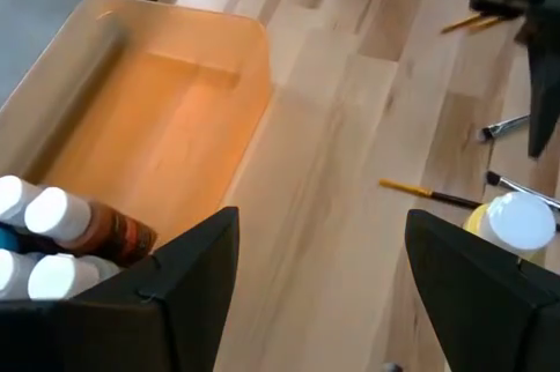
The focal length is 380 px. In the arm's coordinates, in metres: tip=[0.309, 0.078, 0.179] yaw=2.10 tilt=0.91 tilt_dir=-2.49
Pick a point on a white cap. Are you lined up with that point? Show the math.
White cap: at (57, 214)
Going straight down, the gripper lands at: (344, 325)
Gap right in the picture ≈ -0.152 m
Gap up in the picture ≈ 0.046 m
Picture right, in the arm's axes = (cos(yaw), sin(yaw)) = (cos(2.10), sin(2.10)) = (-0.505, 0.863)
Picture up, in the arm's axes = (-sin(yaw), cos(yaw)) = (-0.863, -0.505)
Move = gap right * picture right + gap up * picture up = -0.152 * (-0.505, 0.863) + 0.046 * (-0.863, -0.505) = (0.037, -0.154) m
Goal = tip + move = (0.309, 0.078) + (0.037, -0.154) = (0.346, -0.076) m
Distance to move = sqrt(0.037^2 + (-0.154)^2) = 0.158 m
Lined up (within 0.02 m)? 0.158 >= 0.02, so no
